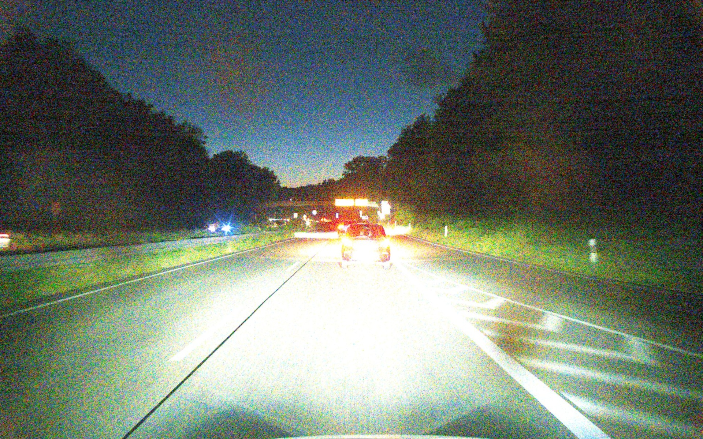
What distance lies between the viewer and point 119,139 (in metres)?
69.7

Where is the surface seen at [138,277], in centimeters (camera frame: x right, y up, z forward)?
(-593, -158, 1603)

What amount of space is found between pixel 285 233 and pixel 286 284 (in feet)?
146

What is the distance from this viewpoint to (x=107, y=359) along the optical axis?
21.4ft

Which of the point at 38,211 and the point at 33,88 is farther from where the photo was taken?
the point at 38,211

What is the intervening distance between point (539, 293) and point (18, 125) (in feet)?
156

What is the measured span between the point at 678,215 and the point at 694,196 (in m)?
2.91

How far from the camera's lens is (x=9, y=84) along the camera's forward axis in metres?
46.7

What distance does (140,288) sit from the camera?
533 inches

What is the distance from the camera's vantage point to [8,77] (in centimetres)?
4701

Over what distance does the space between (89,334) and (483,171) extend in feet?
87.5

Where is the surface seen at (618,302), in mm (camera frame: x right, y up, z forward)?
(5279, -1674, 11962)

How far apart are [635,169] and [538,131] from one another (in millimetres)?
4060

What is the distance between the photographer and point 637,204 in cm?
2233

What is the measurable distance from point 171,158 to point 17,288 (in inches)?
2748

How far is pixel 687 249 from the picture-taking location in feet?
61.1

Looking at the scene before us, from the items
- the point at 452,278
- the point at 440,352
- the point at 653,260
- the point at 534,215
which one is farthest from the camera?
the point at 534,215

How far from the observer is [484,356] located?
6875 millimetres

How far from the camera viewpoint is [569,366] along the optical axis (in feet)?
21.5

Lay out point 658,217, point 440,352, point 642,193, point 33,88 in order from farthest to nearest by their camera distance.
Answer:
point 33,88 > point 642,193 > point 658,217 > point 440,352

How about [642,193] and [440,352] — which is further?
[642,193]

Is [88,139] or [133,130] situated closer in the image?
[88,139]

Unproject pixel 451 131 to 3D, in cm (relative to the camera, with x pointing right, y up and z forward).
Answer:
(689, 586, 4308)
